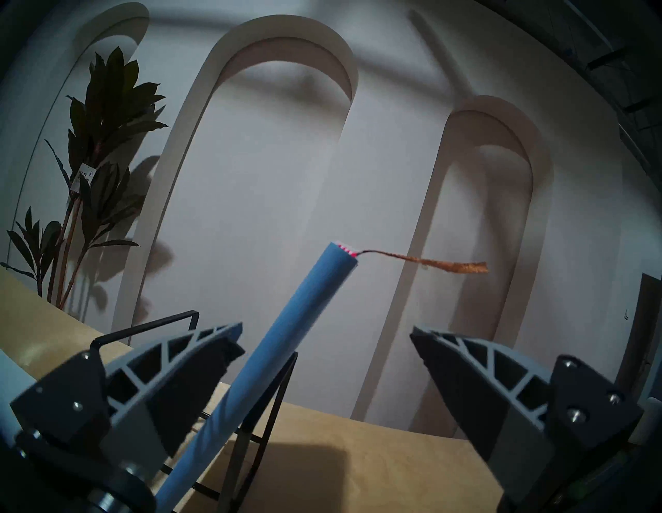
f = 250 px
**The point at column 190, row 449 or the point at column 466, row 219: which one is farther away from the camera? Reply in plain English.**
Probably the point at column 466, row 219.

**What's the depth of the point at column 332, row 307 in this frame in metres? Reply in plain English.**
1.19 m, roughly.

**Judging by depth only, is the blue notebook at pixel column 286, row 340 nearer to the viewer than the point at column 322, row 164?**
Yes

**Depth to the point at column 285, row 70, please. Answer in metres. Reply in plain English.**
1.34 m.

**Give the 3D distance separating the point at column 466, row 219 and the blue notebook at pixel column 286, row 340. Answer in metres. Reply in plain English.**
It's about 1.60 m.

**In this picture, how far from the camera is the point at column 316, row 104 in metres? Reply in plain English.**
It's 1.35 m away.

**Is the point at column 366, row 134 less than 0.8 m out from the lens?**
No

